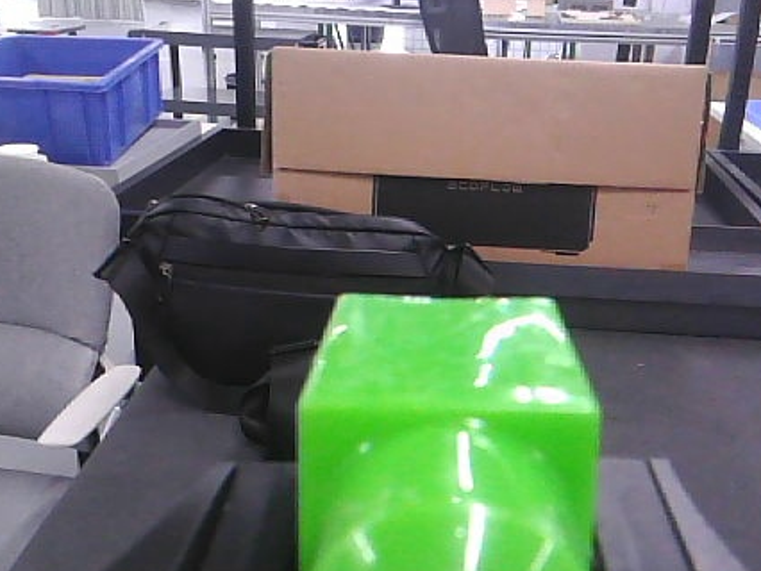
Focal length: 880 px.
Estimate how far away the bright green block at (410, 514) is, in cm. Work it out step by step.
Physical size ≈ 2.8 cm
Opposite edges: (301, 514), (593, 514)
Size in the image = 593 - 301 = 292 px
Distance from the camera = focal length × physical size / size in the image = 880 × 2.8 / 292 = 8.4 cm
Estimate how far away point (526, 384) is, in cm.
9.0
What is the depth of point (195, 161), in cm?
157.8
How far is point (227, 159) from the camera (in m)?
1.665
